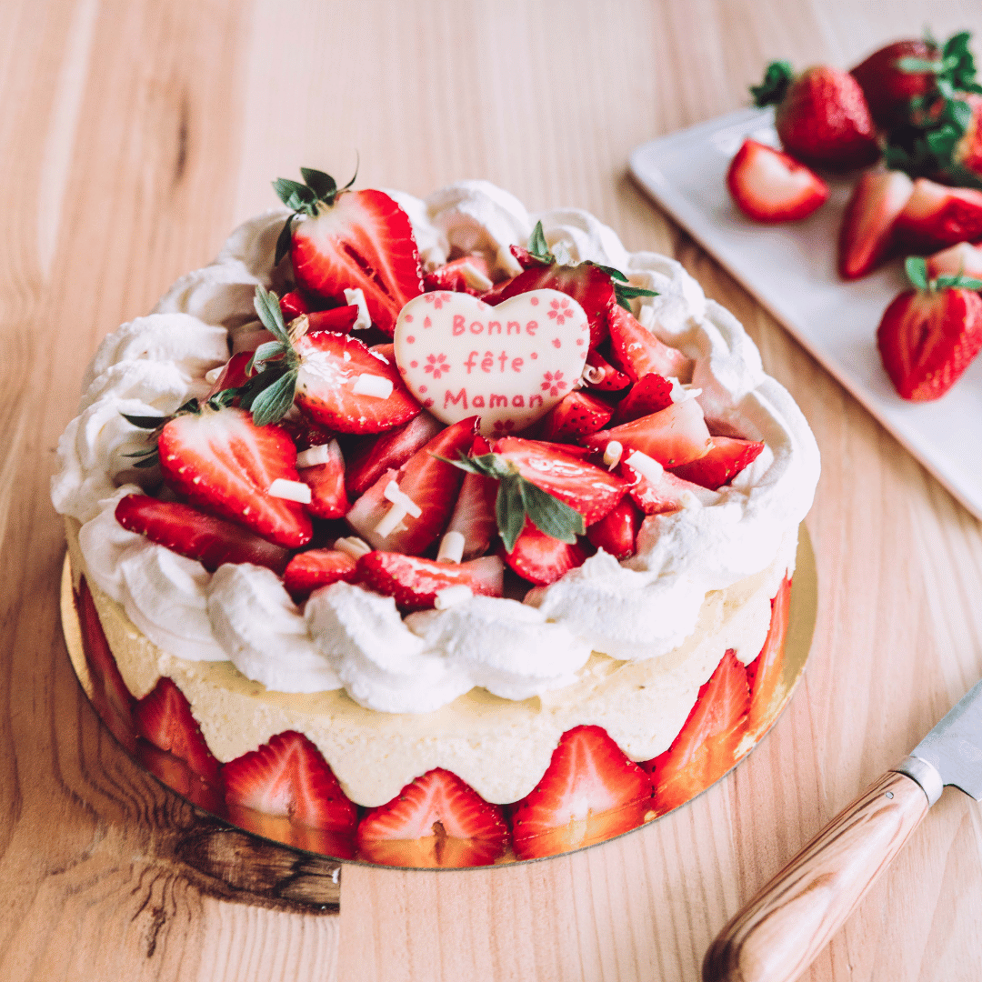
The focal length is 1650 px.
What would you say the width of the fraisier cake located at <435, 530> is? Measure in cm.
I'd put it at 19.2 cm.
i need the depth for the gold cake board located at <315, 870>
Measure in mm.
About 434 mm from the camera.
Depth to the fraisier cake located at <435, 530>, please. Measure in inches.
Its depth is about 16.6 in.
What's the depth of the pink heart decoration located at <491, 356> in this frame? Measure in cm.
I'd say 43.6 cm.
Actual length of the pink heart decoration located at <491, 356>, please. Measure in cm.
I'd say 5.0 cm.
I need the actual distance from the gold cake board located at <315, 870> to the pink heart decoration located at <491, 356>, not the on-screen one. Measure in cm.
I get 14.3 cm.
